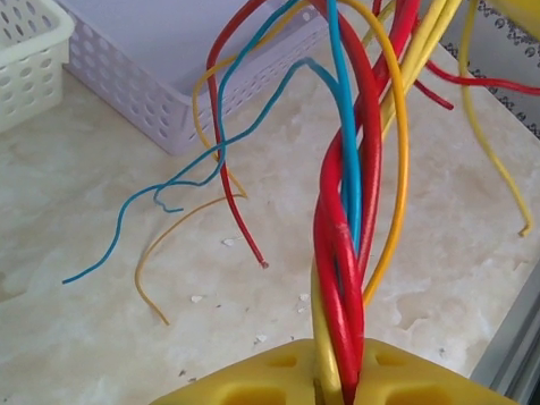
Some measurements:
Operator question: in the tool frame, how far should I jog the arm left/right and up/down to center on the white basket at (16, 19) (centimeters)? 23.1 centimeters to the left, 4.9 centimeters up
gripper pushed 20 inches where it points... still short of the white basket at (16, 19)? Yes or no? No
